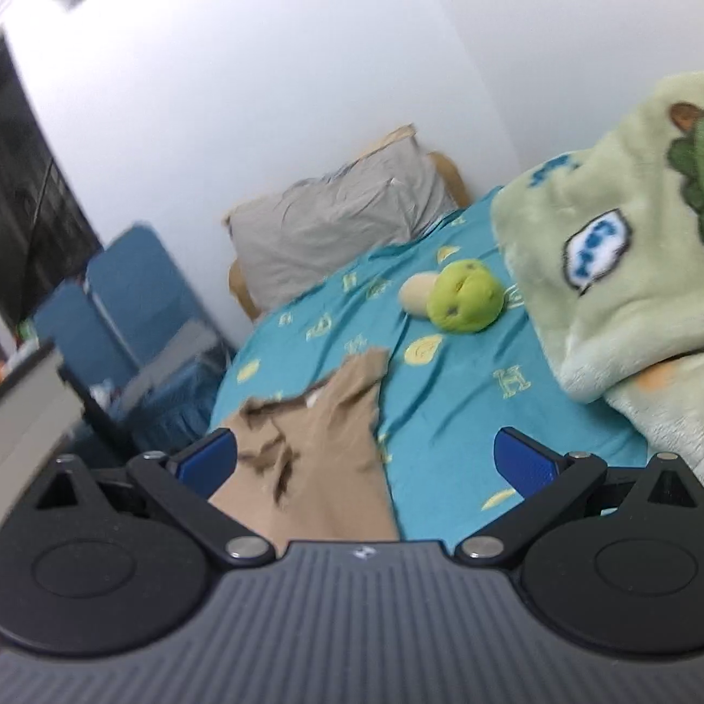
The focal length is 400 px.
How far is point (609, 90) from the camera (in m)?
0.634
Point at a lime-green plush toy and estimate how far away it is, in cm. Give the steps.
Position in the image: (463, 299)
Opposite edges: (444, 269), (464, 332)
Apparent size = sqrt((464 - 444)^2 + (332 - 269)^2) = 66 px
Real size ≈ 10.6 cm
Distance = focal length * real size / apparent size = 400 * 10.6 / 66 = 64.2 cm
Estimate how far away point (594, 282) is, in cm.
28.8
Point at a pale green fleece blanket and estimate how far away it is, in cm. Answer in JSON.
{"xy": [646, 248], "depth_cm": 26.1}
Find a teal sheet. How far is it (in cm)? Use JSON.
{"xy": [448, 392], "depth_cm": 51.4}
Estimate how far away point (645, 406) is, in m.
0.226
